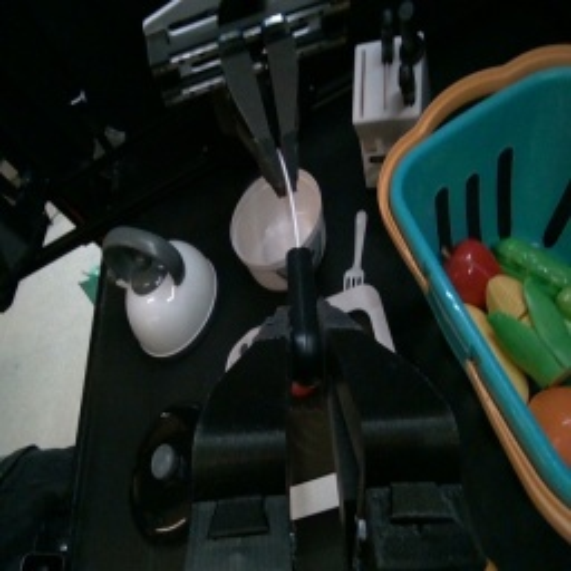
How far away from the viewer does the spot at 500,286 sit?
A. 30.9 centimeters
B. 14.1 centimeters
A.
What distance is there between the spot at 540,462 and the spot at 148,279?
A. 38.3 centimeters
B. 78.6 centimeters
A.
Tell me if the spot at 130,487 is beyond 20 centimeters from the camera.
A. No
B. Yes
B.
Checking: how far is the spot at 500,286 from the spot at 277,373?
A. 16.0 centimeters
B. 95.8 centimeters
C. 29.0 centimeters
D. 52.7 centimeters
C.
Which of the spot at 552,378 and the spot at 540,462 is at the greater distance from the camera?
A. the spot at 552,378
B. the spot at 540,462
A.
i need the depth for the spot at 148,279
A. 20.2 centimeters
B. 4.8 centimeters
C. 9.9 centimeters
D. 41.3 centimeters
D.
